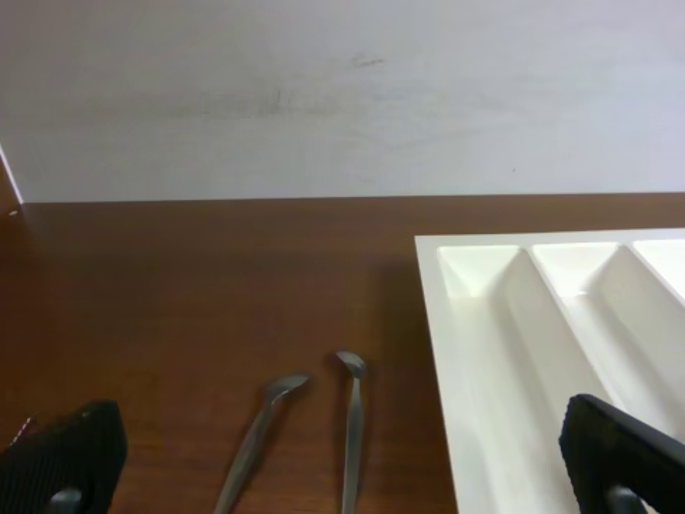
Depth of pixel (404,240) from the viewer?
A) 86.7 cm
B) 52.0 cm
B

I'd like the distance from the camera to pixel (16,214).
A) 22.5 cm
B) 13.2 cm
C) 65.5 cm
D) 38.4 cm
C

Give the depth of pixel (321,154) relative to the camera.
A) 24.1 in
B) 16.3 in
A

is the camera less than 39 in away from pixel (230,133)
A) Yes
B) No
A

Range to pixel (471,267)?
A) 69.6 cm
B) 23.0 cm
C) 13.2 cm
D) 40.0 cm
D

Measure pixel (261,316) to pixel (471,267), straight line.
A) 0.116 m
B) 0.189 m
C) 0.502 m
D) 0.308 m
B

